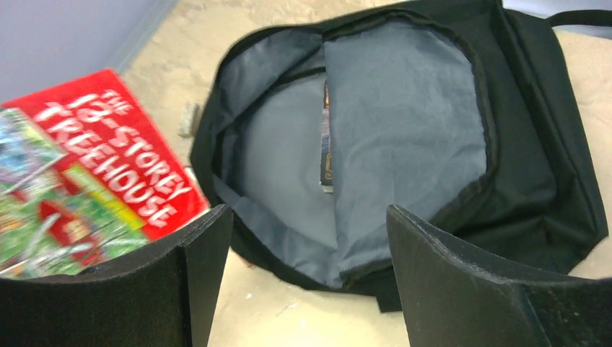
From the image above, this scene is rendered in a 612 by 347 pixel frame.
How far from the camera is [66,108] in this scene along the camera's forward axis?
209mm

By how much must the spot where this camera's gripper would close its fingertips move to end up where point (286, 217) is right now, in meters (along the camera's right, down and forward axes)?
(-0.029, 0.031, 0.227)

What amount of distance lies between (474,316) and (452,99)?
0.273 m

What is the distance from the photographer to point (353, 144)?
328 millimetres

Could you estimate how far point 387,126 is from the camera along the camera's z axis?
0.318 m

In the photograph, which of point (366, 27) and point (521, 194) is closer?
point (521, 194)

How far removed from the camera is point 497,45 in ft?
1.098

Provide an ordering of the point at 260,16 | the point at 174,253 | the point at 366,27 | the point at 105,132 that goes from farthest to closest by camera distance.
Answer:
the point at 260,16 > the point at 366,27 > the point at 105,132 > the point at 174,253

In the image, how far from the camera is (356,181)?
0.315 m

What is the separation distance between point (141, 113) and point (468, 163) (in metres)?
0.279

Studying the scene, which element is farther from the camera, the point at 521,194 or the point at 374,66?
the point at 374,66

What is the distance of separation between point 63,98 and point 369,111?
0.259m

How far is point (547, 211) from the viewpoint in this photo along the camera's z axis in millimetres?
268

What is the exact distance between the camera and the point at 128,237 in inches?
8.98

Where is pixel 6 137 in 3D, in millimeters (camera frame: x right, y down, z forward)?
(-185, -25, 188)

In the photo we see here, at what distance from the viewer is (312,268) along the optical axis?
339 millimetres

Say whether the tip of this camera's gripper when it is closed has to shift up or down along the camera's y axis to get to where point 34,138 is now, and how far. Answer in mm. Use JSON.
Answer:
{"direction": "up", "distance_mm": 41}

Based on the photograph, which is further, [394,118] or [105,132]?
[394,118]

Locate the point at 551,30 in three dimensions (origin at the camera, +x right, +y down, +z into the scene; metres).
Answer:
(0.251, -0.155, 0.325)

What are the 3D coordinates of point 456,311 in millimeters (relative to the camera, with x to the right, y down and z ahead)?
(36, 33, 78)

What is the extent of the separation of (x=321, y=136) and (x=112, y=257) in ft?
0.789

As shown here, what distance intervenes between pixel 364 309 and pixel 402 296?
0.758 feet

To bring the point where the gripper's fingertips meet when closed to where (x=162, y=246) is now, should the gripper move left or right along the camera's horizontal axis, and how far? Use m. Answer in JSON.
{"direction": "left", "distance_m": 0.044}

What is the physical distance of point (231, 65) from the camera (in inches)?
15.83

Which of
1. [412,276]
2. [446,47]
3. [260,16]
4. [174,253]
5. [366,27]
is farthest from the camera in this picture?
[260,16]

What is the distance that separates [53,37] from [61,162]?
0.470 metres

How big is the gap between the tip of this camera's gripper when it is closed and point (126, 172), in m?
0.158
